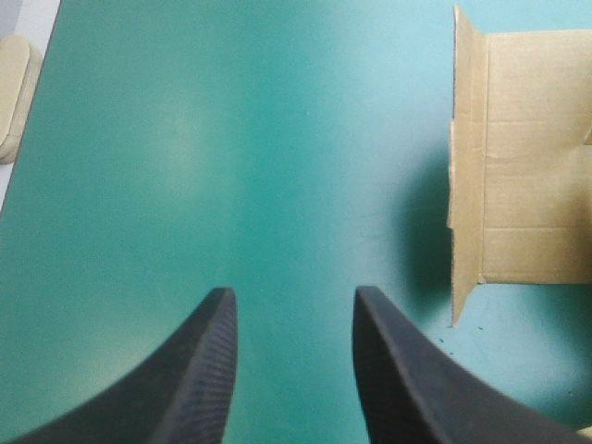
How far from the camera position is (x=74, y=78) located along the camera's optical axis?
1.512 ft

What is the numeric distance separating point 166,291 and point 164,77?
21.2cm

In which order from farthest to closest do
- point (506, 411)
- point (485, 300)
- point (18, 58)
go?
point (18, 58), point (485, 300), point (506, 411)

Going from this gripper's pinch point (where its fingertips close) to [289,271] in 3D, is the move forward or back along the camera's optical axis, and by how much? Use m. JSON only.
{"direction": "forward", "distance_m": 0.248}

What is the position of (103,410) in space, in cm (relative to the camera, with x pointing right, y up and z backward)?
(-2.7, -3.1, -6.7)

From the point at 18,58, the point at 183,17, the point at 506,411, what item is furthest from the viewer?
the point at 18,58

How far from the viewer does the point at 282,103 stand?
0.427m

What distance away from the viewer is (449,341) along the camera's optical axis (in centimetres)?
33.7

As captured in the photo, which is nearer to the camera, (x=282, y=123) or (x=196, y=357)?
(x=196, y=357)

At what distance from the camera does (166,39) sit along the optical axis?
1.538 feet

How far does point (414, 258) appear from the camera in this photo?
36.2cm

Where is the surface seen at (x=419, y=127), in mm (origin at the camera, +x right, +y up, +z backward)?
(112, 63, -403)

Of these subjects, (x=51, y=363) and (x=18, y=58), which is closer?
(x=51, y=363)

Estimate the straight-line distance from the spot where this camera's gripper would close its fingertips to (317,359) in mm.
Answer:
240

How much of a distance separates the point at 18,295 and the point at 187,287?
14.3cm

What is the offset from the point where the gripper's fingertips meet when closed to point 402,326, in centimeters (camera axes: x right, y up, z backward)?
(2.1, 0.5, 2.6)

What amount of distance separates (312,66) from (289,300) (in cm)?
22.2

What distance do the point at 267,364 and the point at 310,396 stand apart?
0.038 metres

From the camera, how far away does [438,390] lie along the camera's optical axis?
7.2 centimetres

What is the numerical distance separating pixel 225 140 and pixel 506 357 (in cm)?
28.6

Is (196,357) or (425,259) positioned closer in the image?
(196,357)

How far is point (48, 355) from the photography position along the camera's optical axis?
364 mm

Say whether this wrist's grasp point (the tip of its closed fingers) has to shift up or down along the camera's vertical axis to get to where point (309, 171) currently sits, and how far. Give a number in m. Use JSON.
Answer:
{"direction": "up", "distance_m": 0.056}

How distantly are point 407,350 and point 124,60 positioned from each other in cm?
45.6

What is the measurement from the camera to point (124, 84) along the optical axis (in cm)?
45.2

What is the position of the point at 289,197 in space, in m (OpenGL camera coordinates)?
(-0.003, 0.002, -0.391)

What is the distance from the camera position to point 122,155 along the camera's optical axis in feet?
1.386
